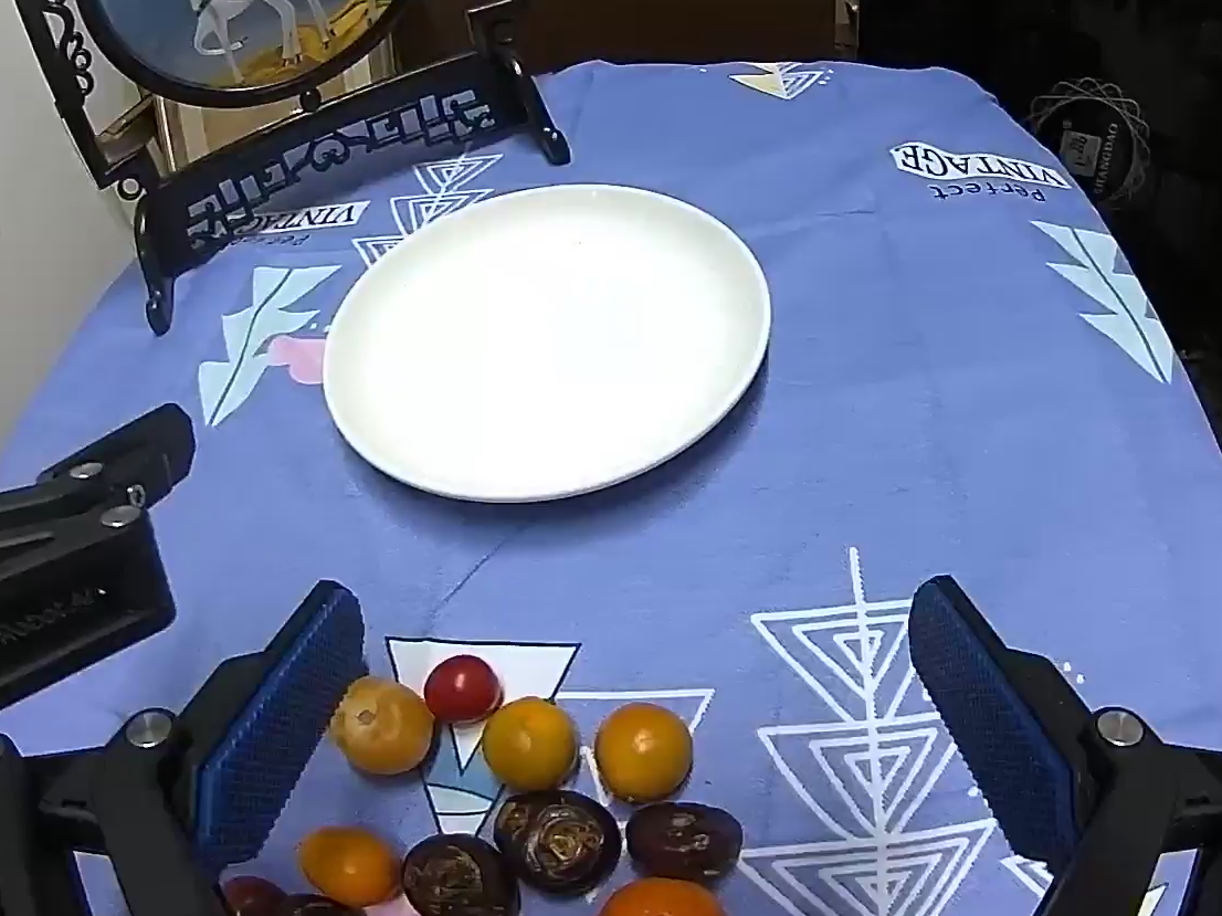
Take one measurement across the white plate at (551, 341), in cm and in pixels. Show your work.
Actual span ≈ 25.2 cm
Edge pixels: (323, 380), (770, 306)
Span in pixels = √((770 - 323)² + (380 - 306)²) = 453 px
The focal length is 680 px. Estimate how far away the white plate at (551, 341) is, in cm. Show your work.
Distance from the camera = focal length · actual span / span in pixels = 680 · 25.2 / 453 = 37.8 cm
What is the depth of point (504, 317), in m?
0.41
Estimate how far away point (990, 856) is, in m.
0.19
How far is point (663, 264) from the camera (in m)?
0.43
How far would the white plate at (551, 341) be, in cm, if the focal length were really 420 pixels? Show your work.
Distance from the camera = focal length · actual span / span in pixels = 420 · 25.2 / 453 = 23.4 cm
